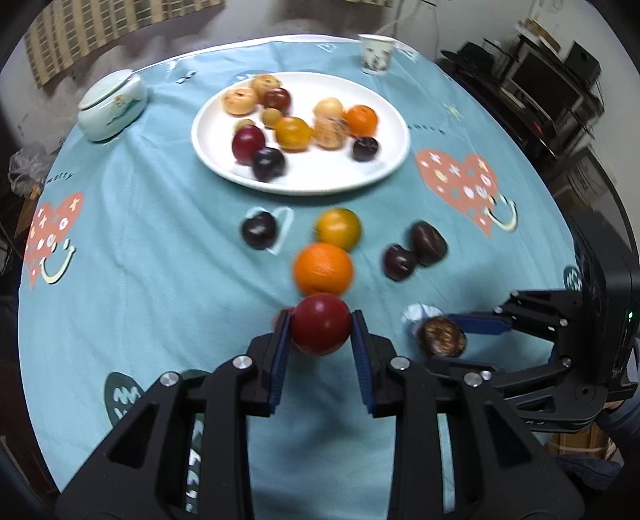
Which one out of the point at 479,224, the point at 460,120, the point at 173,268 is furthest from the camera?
the point at 460,120

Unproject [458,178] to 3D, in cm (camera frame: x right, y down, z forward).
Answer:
(18.4, -10.0, 27.8)

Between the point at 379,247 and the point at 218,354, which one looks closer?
the point at 218,354

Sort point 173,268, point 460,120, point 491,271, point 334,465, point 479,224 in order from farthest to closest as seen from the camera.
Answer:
1. point 460,120
2. point 479,224
3. point 491,271
4. point 173,268
5. point 334,465

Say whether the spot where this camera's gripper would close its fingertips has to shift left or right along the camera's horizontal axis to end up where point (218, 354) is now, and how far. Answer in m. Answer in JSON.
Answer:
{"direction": "left", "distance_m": 0.079}

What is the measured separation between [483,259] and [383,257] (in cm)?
13.5

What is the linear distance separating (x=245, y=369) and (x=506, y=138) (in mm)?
555

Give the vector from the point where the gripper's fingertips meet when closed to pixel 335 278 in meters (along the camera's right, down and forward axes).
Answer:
(0.011, -0.018, 0.043)

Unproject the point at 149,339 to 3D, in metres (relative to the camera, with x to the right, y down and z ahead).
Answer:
(-0.144, 0.072, 0.161)

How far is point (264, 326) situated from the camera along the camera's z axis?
0.183m

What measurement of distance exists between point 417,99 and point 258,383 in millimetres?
467

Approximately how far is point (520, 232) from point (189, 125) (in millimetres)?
485

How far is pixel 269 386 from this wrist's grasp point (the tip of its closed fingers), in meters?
0.062

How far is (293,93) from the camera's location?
305 millimetres

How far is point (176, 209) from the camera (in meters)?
0.211

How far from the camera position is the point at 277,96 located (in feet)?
0.840

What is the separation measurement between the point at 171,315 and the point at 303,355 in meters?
0.115

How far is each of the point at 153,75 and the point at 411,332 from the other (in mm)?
660

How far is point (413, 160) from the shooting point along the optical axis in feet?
0.914

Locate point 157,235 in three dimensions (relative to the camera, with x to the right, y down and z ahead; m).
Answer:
(-0.157, -0.018, 0.199)

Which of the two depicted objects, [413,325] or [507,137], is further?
[507,137]

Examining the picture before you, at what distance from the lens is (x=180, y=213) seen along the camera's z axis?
0.690 ft

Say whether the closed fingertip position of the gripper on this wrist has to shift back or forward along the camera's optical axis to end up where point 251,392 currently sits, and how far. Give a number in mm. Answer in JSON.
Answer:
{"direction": "back", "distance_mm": 62}

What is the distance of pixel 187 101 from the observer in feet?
0.953

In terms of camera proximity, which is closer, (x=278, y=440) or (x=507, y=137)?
(x=278, y=440)

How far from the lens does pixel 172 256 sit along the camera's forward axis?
0.636ft

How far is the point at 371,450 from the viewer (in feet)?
0.483
